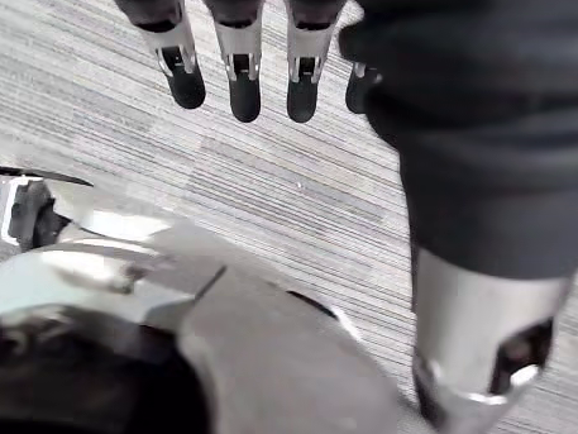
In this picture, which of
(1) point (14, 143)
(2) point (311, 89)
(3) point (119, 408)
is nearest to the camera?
(3) point (119, 408)

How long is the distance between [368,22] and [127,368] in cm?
9.9

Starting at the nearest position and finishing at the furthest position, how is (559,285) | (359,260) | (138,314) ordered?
1. (559,285)
2. (138,314)
3. (359,260)

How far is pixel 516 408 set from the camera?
2.265 ft

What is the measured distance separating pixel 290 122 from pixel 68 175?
35.3 cm

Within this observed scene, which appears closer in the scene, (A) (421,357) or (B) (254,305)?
(A) (421,357)

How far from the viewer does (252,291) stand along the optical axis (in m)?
0.140

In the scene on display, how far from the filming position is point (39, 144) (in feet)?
1.781

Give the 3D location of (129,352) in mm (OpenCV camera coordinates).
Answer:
(-44, 37, 107)

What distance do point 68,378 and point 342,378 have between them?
0.070 meters

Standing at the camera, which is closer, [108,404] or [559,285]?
[559,285]

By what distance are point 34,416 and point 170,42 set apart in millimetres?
121

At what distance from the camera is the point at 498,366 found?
78mm

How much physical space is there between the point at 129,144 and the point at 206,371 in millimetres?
543

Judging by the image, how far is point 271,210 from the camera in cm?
62.0

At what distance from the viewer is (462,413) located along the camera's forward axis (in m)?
0.089

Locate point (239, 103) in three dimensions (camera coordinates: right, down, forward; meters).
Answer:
(-0.026, -0.060, 0.198)

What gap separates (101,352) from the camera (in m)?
0.106

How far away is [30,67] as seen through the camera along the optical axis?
556 mm

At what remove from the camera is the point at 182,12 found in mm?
126

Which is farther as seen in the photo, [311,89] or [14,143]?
[14,143]

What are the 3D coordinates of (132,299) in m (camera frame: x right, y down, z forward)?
(-0.052, 0.027, 0.127)
